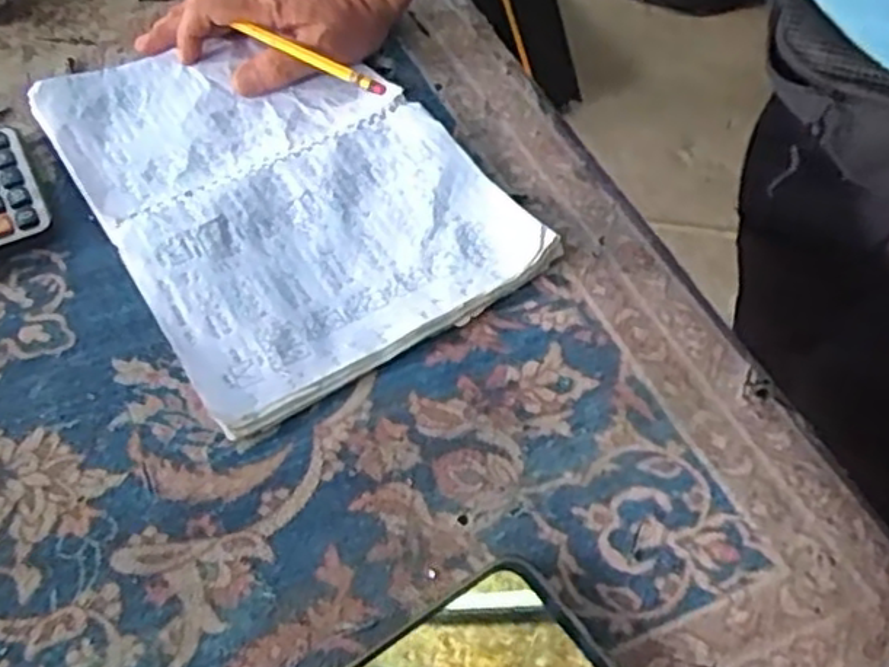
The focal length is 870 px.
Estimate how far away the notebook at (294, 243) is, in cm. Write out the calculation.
Edge pixels: (47, 78), (258, 434)
Actual size ≈ 24.3 cm
Size in the image = √((258 - 47)² + (434 - 78)²) = 414 px
Depth = focal length · actual size / size in the image = 870 · 24.3 / 414 = 51.1 cm
